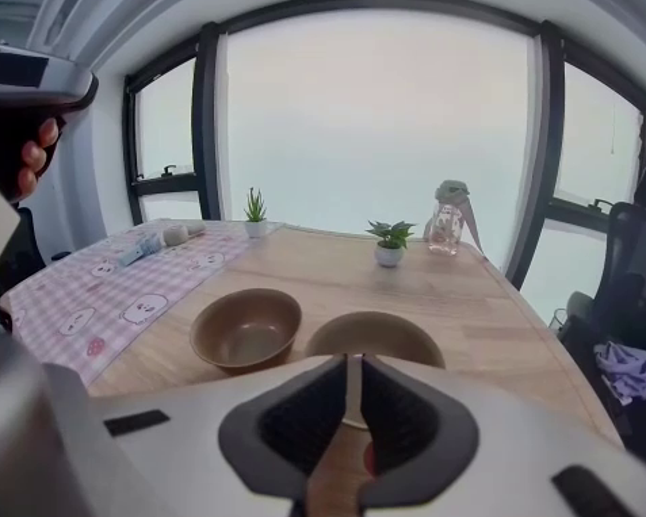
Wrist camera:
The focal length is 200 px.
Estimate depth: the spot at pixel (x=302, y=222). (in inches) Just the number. 41
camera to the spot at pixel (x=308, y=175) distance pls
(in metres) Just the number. 0.95
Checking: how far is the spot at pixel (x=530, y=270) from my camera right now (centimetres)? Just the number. 72
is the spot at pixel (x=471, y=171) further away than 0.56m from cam yep
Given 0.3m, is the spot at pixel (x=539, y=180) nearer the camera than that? nope
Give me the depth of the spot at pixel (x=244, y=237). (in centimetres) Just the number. 60
